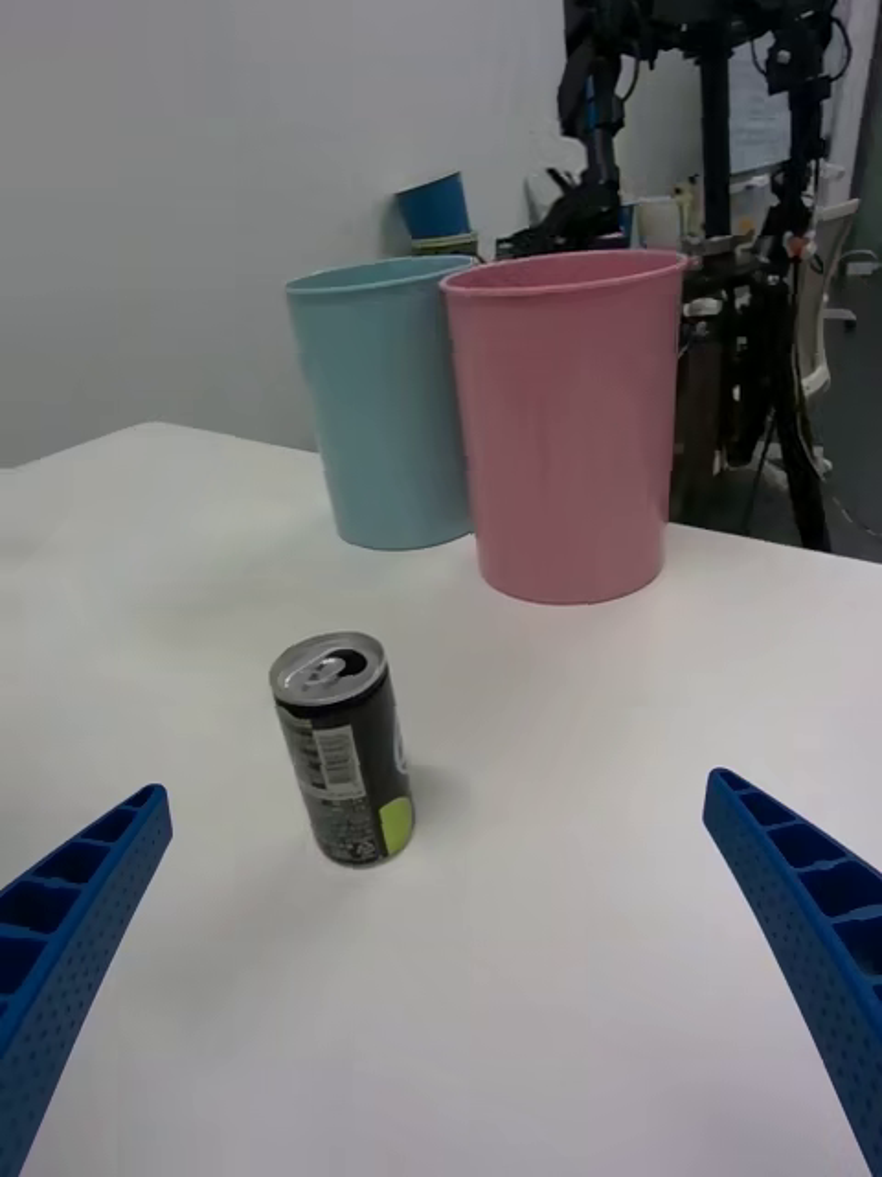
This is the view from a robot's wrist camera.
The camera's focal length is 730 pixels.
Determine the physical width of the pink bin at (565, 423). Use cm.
About 14.5 cm
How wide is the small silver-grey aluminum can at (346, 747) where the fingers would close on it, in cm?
About 5.0 cm
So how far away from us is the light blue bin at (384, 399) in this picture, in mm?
About 570 mm
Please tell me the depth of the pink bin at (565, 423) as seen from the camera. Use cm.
About 46.1 cm
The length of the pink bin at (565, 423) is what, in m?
About 0.267 m
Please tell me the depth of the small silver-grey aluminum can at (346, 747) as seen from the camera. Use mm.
About 311 mm
